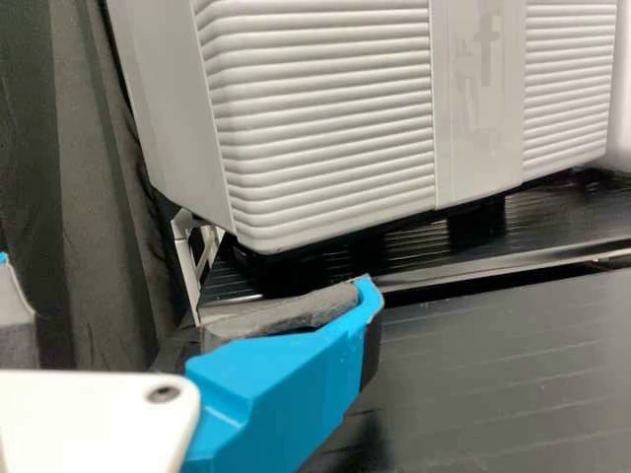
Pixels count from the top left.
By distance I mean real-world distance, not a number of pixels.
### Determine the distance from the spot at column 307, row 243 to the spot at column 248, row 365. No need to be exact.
0.23 m

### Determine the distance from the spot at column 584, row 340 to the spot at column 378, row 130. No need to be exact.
0.19 m

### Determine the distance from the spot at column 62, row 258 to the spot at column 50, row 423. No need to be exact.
0.96 m

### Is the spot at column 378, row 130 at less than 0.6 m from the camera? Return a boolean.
true

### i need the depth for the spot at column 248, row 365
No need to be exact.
0.10 m

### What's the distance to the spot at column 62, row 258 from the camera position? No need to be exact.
0.90 m

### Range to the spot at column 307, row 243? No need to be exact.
0.32 m

